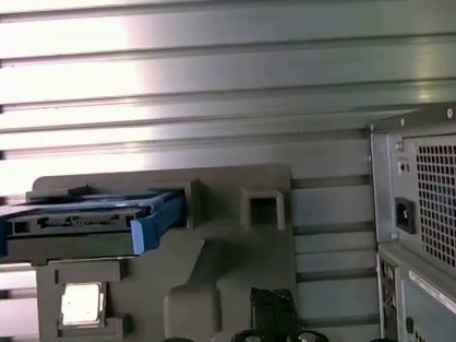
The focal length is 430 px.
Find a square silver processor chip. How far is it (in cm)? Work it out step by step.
Position in the image: (83, 298)
Edge pixels: (61, 304), (104, 304)
Size in pixels = 104 - 61 = 43 px
Physical size ~ 3.5 cm
Depth = focal length * physical size / size in pixels = 430 * 3.5 / 43 = 35.0 cm
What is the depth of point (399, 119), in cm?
28.7
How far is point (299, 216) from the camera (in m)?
0.37
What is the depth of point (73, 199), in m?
0.32
